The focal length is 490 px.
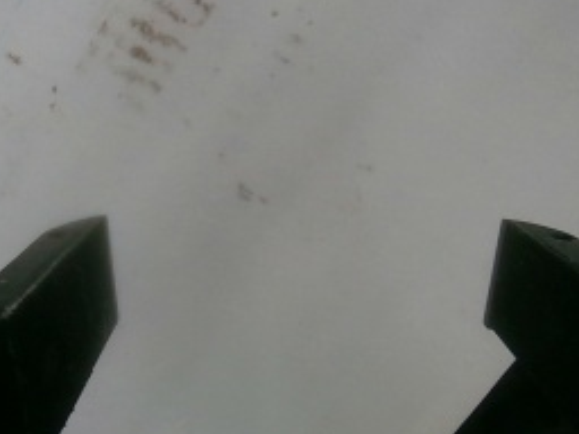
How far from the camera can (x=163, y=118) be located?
23.1cm

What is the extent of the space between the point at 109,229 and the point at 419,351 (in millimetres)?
168

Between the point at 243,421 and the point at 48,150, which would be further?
the point at 243,421

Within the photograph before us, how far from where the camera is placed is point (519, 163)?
243 millimetres

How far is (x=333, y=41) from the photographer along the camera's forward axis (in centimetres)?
23.0

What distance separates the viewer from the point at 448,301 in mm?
251

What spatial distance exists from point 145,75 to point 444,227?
161mm

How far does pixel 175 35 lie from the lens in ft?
0.742

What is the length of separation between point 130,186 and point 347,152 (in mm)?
106

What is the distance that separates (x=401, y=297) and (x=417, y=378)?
4.5 cm

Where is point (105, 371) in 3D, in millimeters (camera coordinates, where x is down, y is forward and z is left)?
(80, 246, 96)

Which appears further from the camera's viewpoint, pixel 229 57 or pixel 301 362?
pixel 301 362

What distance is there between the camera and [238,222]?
0.786ft

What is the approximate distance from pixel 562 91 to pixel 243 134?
151 mm

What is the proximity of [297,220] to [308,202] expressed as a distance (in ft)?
0.034

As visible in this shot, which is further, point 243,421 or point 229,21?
point 243,421

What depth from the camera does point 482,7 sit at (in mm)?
232

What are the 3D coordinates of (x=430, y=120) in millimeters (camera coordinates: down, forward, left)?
(-45, 238, -66)

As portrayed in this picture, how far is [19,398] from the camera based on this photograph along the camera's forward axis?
6.7 cm

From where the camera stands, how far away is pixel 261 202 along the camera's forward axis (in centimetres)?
23.9

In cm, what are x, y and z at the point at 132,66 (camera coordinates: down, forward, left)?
(-7.1, 22.7, 7.4)
